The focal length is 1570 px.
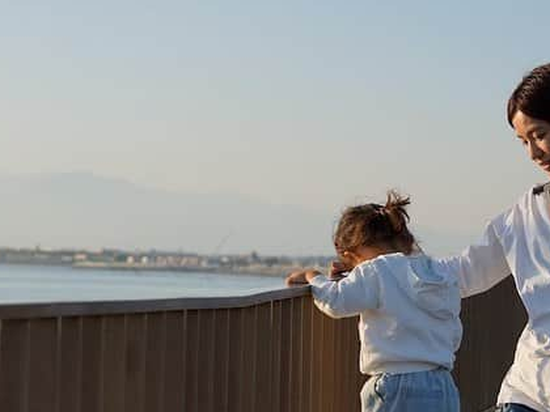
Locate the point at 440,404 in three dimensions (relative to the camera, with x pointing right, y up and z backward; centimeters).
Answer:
(62, -74, -585)

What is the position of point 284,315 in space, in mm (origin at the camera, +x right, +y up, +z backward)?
(38, -422, -6023)

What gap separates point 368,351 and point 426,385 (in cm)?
25

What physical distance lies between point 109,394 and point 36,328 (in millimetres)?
520

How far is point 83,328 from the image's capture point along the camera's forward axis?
13.9 feet

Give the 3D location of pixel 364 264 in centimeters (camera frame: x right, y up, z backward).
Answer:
(33, -22, -581)

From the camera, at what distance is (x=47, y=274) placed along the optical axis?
237 feet

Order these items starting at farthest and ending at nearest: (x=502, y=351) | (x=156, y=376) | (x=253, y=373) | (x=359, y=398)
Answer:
(x=502, y=351) → (x=359, y=398) → (x=253, y=373) → (x=156, y=376)

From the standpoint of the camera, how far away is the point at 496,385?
10392mm

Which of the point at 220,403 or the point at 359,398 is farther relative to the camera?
the point at 359,398

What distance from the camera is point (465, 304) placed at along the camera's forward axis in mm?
9066

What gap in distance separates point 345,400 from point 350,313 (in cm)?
111

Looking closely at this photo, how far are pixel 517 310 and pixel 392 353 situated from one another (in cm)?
539

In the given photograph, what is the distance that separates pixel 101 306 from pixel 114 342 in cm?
15

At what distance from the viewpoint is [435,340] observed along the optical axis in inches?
231

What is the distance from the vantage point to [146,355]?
15.3 feet

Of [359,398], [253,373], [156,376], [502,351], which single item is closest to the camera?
[156,376]

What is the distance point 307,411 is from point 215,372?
45.0 inches

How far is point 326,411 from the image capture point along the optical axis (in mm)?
6594

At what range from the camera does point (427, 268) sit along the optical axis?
227 inches

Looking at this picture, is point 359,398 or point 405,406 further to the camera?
point 359,398

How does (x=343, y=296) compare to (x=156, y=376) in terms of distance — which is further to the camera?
(x=343, y=296)

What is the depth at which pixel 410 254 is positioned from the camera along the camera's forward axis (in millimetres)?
5952
